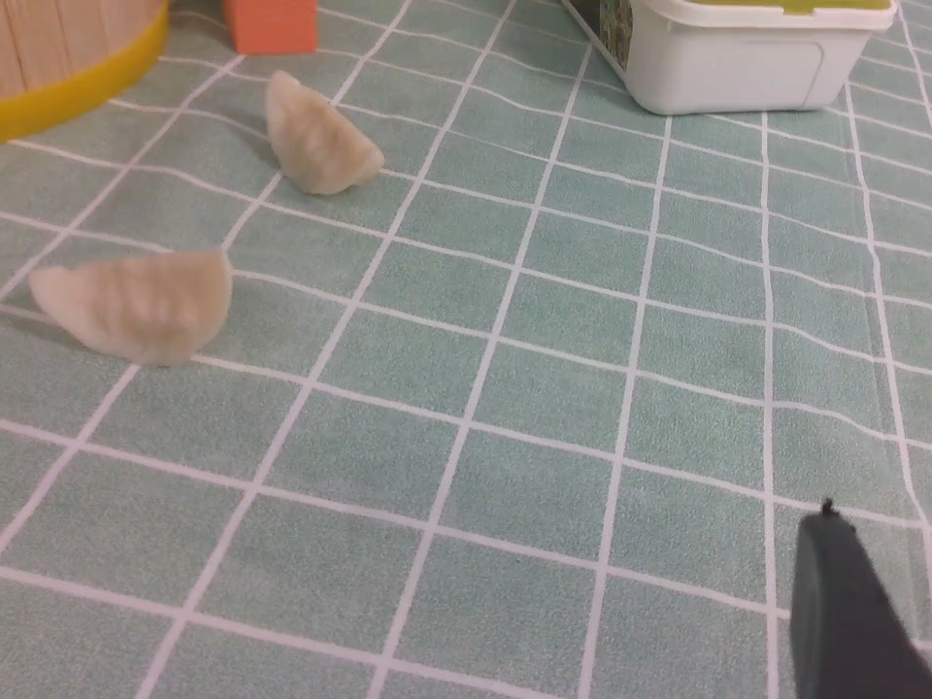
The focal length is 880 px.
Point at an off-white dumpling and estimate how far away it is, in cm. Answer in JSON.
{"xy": [140, 307], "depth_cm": 25.8}
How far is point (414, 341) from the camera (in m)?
0.292
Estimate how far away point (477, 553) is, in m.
0.239
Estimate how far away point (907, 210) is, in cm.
42.0
